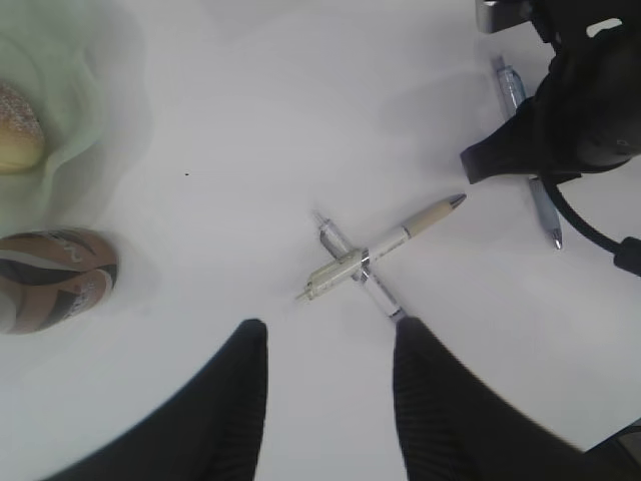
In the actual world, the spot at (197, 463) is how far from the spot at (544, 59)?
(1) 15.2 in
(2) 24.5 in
(1) 15.2 in
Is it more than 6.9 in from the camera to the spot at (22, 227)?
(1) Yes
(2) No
(1) Yes
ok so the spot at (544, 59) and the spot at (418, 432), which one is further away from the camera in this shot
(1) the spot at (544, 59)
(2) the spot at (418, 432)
(1) the spot at (544, 59)
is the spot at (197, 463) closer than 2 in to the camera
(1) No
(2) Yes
(1) No
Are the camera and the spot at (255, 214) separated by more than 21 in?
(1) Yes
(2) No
(2) No
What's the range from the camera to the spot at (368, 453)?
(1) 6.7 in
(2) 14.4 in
(2) 14.4 in
